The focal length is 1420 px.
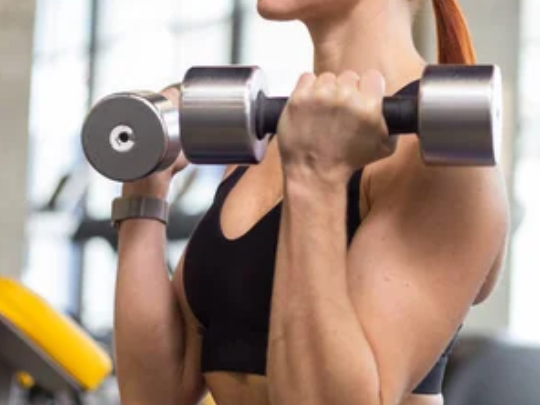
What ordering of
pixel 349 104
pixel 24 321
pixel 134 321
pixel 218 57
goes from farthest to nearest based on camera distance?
1. pixel 218 57
2. pixel 24 321
3. pixel 134 321
4. pixel 349 104

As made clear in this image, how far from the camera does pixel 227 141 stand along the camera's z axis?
126cm

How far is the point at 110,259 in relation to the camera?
12.4 metres

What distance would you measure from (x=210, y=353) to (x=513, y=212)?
15.7ft

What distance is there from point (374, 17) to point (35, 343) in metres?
1.28

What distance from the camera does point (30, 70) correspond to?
34.9 feet

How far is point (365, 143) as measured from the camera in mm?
1215

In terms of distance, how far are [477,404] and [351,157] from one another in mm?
4134

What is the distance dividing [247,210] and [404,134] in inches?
9.0

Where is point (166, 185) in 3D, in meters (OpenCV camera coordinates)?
(-0.11, -0.02, 1.50)

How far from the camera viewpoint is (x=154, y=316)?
1.46 meters

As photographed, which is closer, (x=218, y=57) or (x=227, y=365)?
(x=227, y=365)

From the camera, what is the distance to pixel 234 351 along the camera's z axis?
4.47 feet

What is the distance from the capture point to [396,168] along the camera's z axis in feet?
4.33

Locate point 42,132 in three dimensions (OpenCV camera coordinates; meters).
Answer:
(-2.23, -0.69, 14.13)

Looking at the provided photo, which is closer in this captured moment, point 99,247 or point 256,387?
point 256,387

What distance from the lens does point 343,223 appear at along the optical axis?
1226mm

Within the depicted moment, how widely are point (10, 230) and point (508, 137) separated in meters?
5.70

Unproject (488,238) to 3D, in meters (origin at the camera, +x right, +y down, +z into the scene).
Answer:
(0.20, 0.03, 1.28)

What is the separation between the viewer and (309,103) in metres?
1.22

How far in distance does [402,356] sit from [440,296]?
7 cm

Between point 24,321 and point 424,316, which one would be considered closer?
point 424,316

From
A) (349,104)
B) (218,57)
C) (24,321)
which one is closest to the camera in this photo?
(349,104)
